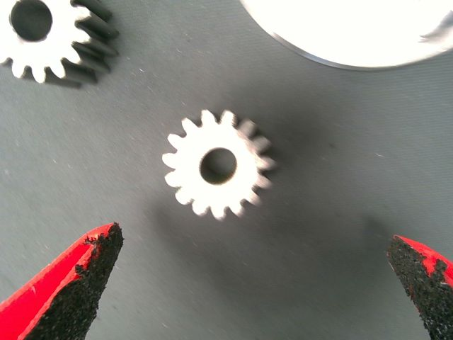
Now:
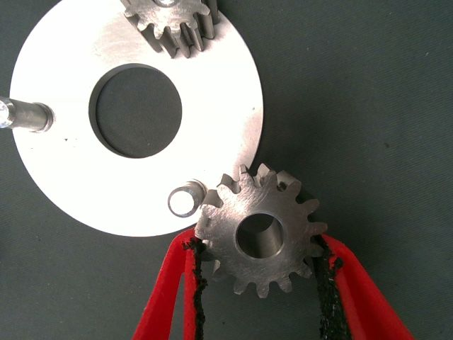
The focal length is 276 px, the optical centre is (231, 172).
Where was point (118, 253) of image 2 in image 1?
[288, 83]
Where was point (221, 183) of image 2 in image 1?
moved
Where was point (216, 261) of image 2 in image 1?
on the gripper
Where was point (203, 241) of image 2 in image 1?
on the gripper
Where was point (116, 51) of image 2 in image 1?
out of view
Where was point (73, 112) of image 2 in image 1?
out of view
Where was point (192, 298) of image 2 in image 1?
on the gripper
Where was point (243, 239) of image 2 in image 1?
on the gripper
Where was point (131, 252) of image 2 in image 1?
[304, 86]
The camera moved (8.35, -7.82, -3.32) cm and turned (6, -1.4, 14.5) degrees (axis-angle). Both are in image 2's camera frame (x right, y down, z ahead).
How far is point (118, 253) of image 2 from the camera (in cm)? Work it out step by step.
Same point in image 1: (288, 83)
Lens distortion: small
Without the rotation = (288, 83) rotated by (-6, 1.4, -14.5) degrees = (273, 102)
Disparity in x = 273 - 118 = 155 px
Pixels from centre = 273 - 231 = 42 px
Depth = (focal length * move right - pixels from centre * move ahead) / disparity = (276 * 8.35 - 42 * (-3.32)) / 155 = (2304.6 - (-139.44)) / 155 = 2444.04 / 155 = 15.8 cm
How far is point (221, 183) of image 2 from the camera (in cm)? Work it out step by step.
Same point in image 1: it moved, so can't triangulate
Depth by eye ≈ 8.5 cm
